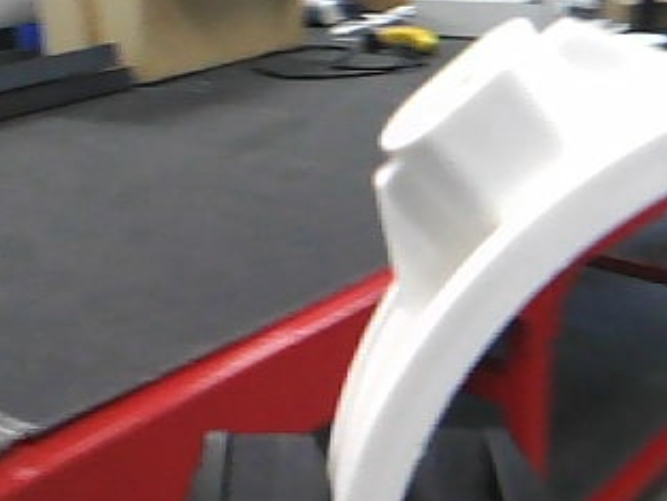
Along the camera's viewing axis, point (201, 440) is 83 cm out.
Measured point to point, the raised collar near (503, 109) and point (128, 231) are 106 cm apart.
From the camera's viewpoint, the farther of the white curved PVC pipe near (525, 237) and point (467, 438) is point (467, 438).
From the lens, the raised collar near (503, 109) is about 10 cm away.
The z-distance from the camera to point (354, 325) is 93 cm.
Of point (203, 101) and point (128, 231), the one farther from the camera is point (203, 101).
